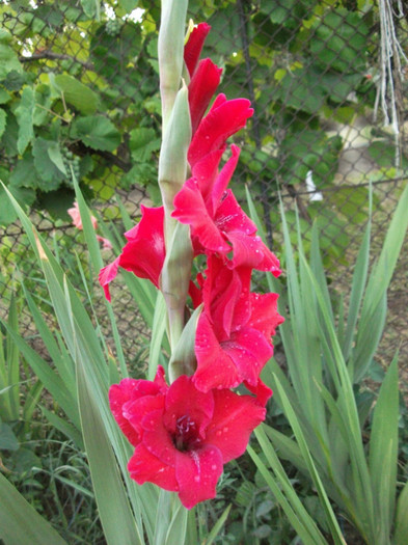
Exceeds 0.2 meters in width: the red gladiolus bloom at (182, 432)? True or false? Answer: false
Give the depth of the red gladiolus bloom at (182, 432) relative to the camera. Tell me briefly. Answer: 0.575 meters.
Depth-wise, the green stalk at (174, 165) or the green leaf at (385, 450): which comes first? Answer in a sentence. Answer: Pretty sure it's the green stalk.
Tell me how wide the green stalk at (174, 165) is. Answer in a sentence. Answer: It measures about 0.020 meters.
Is the breadth of the green leaf at (385, 450) smaller than 0.01 meters? True or false? Answer: false
